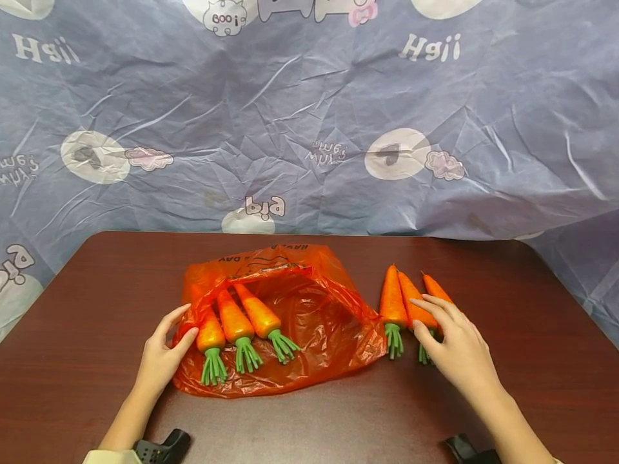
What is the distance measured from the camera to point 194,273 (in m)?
0.535

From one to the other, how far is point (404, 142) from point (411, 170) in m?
0.077

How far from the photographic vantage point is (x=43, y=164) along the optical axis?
22.00 inches

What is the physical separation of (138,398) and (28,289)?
39.1cm

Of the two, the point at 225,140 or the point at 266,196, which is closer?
the point at 225,140

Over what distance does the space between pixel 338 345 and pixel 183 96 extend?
1.733 feet

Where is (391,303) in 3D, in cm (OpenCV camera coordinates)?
(13.5, 13.2, 52.3)

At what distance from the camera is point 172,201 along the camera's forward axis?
69.5 cm

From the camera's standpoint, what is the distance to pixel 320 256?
561 mm

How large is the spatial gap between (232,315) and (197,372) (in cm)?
10.1

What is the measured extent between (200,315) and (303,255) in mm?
208

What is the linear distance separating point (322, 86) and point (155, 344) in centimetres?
53.3

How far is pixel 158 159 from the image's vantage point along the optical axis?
61.5 cm

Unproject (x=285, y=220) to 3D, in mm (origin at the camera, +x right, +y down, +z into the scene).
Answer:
(-62, -33, 762)

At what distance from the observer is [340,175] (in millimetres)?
683

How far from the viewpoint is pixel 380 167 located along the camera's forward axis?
686mm

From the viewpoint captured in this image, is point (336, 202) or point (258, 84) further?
point (336, 202)

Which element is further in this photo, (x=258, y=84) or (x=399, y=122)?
(x=399, y=122)

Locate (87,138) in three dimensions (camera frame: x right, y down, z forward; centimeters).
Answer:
(-43.8, -20.6, 56.2)

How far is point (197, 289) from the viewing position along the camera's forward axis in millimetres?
515

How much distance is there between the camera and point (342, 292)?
18.67 inches
